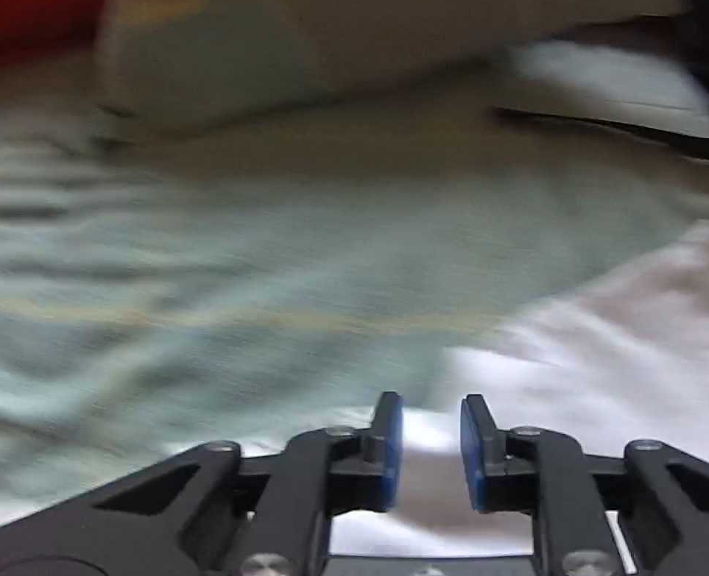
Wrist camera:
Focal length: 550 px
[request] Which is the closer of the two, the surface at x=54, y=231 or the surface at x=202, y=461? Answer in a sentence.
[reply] The surface at x=202, y=461 sits closer.
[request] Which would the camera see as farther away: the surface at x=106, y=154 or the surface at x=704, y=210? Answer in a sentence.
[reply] The surface at x=106, y=154 is the farther one.
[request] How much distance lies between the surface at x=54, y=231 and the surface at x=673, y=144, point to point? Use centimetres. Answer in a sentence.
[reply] That's roughly 38.6 centimeters.
